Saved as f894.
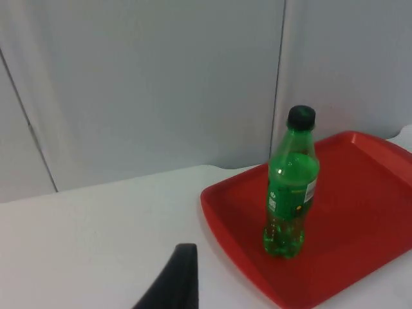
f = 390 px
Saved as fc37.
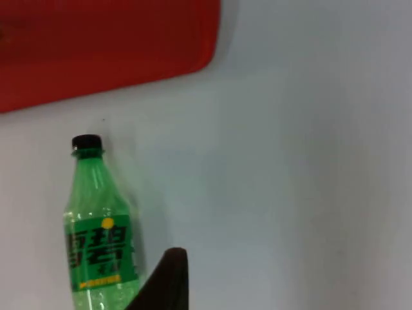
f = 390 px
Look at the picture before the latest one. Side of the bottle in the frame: right.
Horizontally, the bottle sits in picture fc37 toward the left.
